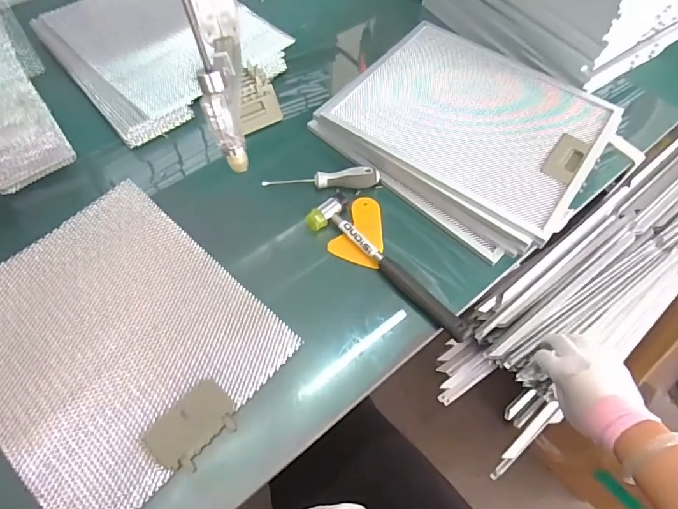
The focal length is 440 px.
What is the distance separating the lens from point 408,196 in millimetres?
620

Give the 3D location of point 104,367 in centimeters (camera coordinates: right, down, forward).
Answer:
(-25.3, 12.2, 48.0)

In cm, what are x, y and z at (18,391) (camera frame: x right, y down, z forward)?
(-32.7, 14.0, 45.1)

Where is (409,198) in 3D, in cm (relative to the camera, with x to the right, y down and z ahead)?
(9.9, -7.9, 62.0)

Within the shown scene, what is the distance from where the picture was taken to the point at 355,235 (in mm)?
556

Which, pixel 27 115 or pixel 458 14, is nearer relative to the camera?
pixel 27 115

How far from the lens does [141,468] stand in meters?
0.433

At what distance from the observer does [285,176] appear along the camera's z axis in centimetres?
120.4

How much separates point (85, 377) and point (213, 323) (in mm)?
140

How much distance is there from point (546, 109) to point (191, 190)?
819mm

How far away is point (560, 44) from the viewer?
65.7 cm

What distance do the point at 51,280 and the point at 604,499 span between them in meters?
1.037

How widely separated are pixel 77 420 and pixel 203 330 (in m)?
0.148

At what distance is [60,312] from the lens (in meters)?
0.504

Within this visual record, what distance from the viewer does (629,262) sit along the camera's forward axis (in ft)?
2.271

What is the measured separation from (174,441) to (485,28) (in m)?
0.767

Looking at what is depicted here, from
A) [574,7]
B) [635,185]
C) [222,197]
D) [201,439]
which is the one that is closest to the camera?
[201,439]

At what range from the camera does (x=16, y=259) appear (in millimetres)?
526

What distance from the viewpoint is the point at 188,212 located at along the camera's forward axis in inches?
44.20

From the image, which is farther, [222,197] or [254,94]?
[222,197]

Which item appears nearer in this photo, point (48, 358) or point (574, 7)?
point (48, 358)

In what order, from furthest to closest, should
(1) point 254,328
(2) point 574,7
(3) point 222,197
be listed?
1. (3) point 222,197
2. (2) point 574,7
3. (1) point 254,328

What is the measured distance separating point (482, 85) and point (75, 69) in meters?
0.612
